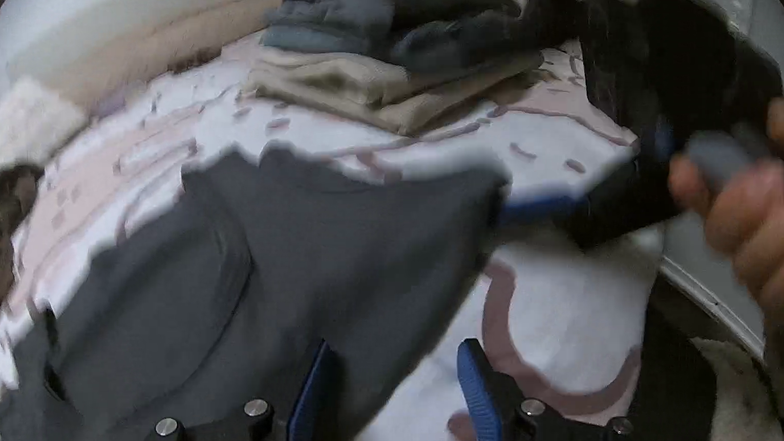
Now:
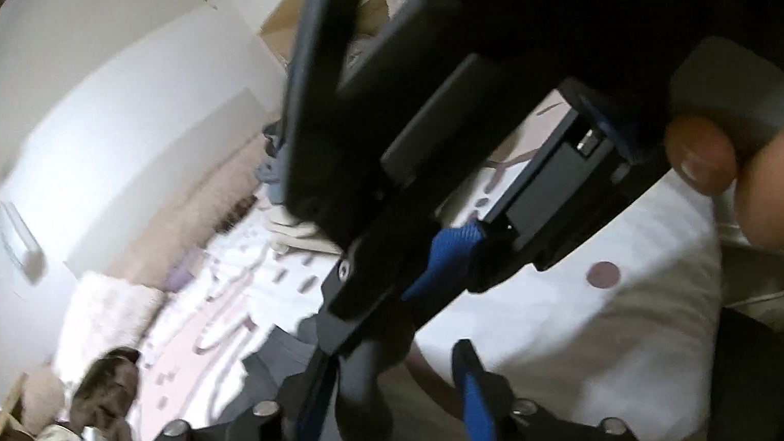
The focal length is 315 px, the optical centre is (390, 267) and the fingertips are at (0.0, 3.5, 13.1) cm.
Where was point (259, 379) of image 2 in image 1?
[203, 197]
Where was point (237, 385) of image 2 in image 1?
[168, 199]
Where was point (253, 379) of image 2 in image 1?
[193, 197]
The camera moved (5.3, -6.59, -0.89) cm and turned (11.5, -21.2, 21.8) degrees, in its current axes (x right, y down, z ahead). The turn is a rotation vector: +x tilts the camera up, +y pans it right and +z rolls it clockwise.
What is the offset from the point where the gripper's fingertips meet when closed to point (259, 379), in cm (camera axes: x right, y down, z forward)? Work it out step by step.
Same point in image 1: (203, 197)
Lens distortion: too large to triangulate
Estimated depth ≈ 22.3 cm
Right of the camera ≈ -10.4 cm
Down from the camera ≈ 8.9 cm
From the fingertips = (right, down, depth) - fingertips = (-10.4, 8.9, 22.3) - (0.0, 3.5, 13.1) = (-10.4, 5.4, 9.2) cm
Between the fingers? no
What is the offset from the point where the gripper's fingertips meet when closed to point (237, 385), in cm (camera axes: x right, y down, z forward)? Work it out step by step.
Same point in image 1: (168, 199)
Lens distortion: too large to triangulate
Estimated depth ≈ 25.5 cm
Right of the camera ≈ -14.4 cm
Down from the camera ≈ 11.2 cm
From the fingertips = (right, down, depth) - fingertips = (-14.4, 11.2, 25.5) - (0.0, 3.5, 13.1) = (-14.4, 7.7, 12.4) cm
Between the fingers? no
